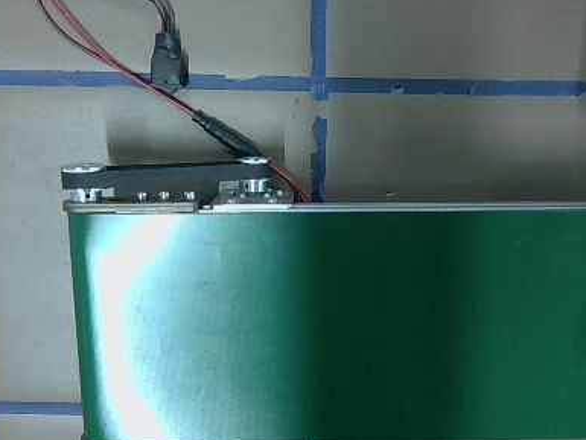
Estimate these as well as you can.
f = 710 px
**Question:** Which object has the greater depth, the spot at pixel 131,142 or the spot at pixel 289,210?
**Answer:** spot at pixel 131,142

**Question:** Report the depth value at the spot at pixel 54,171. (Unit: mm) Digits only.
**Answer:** 485

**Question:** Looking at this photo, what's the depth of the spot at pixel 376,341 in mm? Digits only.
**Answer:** 432

